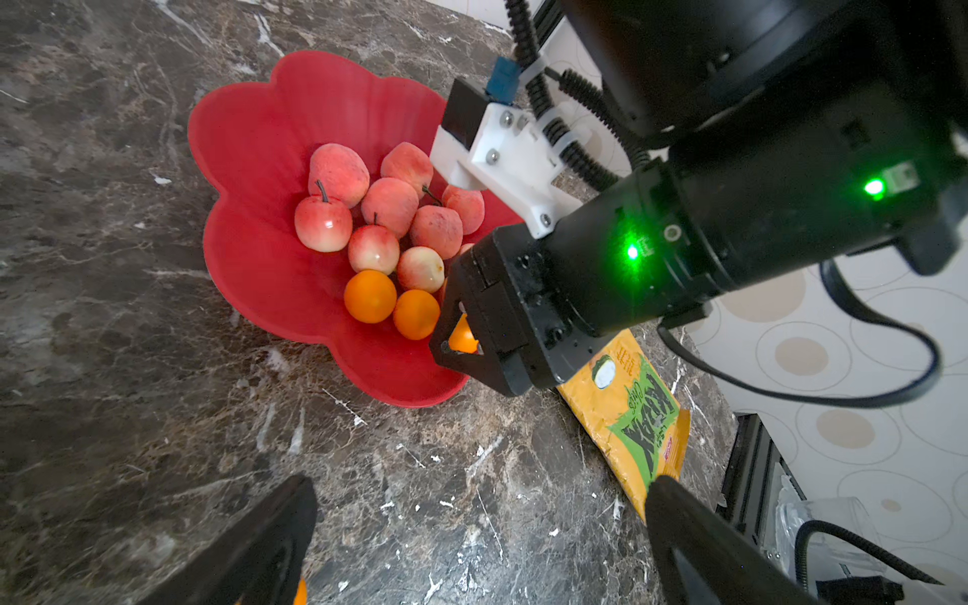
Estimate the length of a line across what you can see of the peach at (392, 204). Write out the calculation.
True size ≈ 3.6 cm
Edges: (367, 192), (413, 215)
Size in pixels = √((413 - 367)² + (215 - 192)²) = 51 px
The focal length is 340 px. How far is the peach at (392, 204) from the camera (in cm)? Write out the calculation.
Depth = focal length × true size / size in pixels = 340 × 3.6 / 51 = 24.0 cm
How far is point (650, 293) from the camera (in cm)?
12.8
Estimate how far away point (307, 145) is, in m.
0.245
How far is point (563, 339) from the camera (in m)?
0.144
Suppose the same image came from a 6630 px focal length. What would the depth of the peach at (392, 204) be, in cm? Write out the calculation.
Depth = focal length × true size / size in pixels = 6630 × 3.6 / 51 = 468.0 cm
